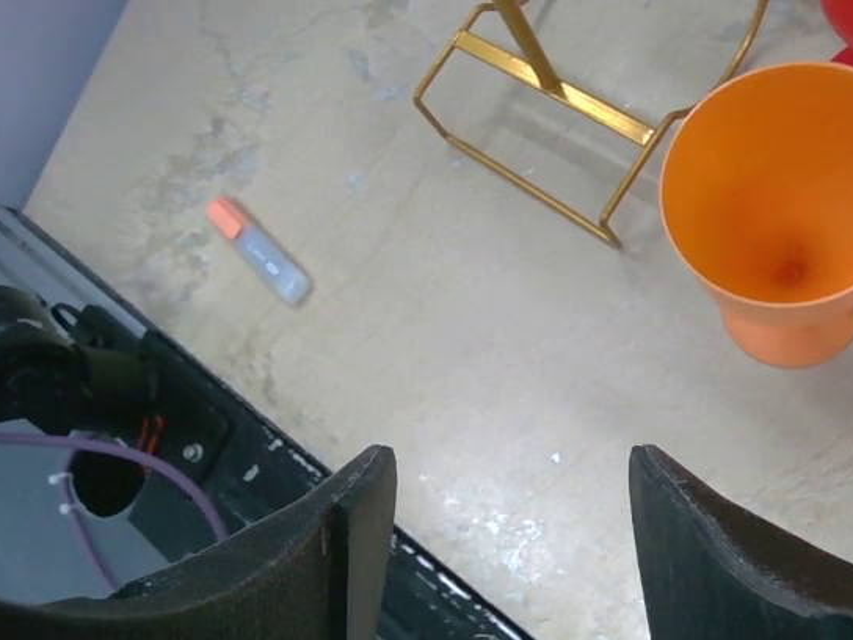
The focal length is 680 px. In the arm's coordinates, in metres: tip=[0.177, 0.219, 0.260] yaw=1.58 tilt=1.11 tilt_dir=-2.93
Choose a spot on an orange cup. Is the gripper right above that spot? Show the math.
Orange cup: pixel (795, 181)
Spot straight below the gripper: (692, 486)
Error right in the picture ~ 0.064 m
Error up in the picture ~ 0.117 m
Picture right, in the arm's axes = (cos(yaw), sin(yaw)) = (cos(1.58), sin(1.58)) = (-0.009, 1.000)
Picture up, in the arm's axes = (-sin(yaw), cos(yaw)) = (-1.000, -0.009)
Move = error right * picture right + error up * picture up = 0.064 * (-0.009, 1.000) + 0.117 * (-1.000, -0.009) = (-0.118, 0.063) m
Target = tip + move = (0.177, 0.219) + (-0.118, 0.063) = (0.059, 0.282) m
Distance to move = sqrt((-0.118)**2 + 0.063**2) = 0.134 m
Lined up (within 0.02 m)? 0.134 >= 0.02, so no
